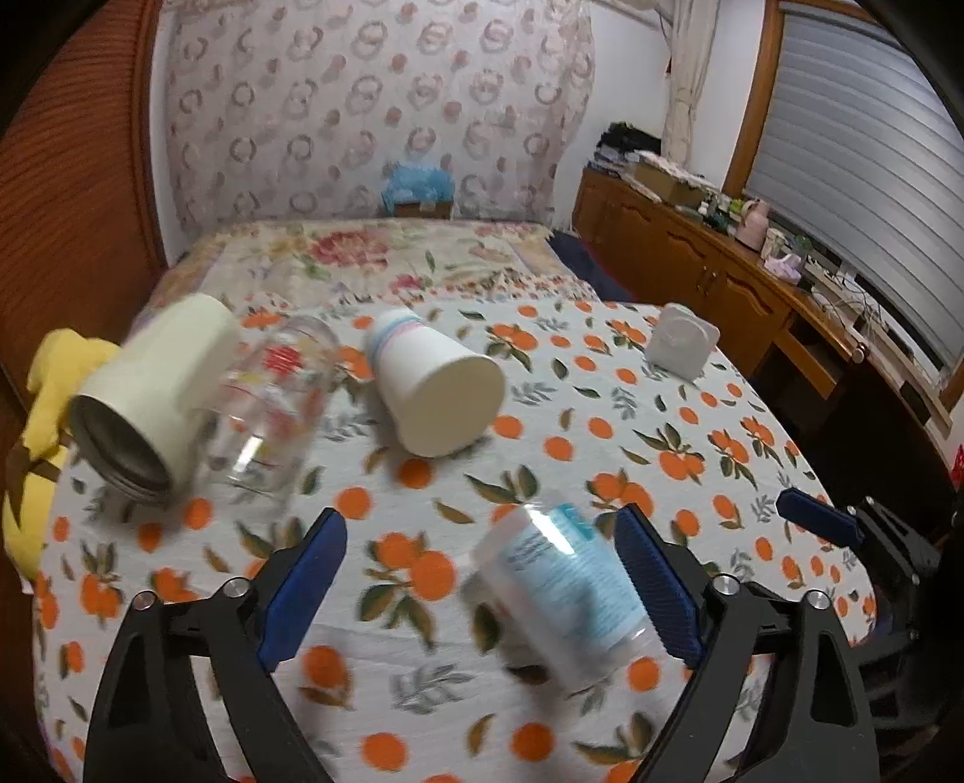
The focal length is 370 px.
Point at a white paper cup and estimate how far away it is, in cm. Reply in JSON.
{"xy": [443, 393], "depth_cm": 19.7}
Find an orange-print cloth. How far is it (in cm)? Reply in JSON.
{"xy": [410, 678], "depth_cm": 13.7}
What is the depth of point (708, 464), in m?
0.26
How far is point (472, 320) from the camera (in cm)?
34.1
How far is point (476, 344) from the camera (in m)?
0.32
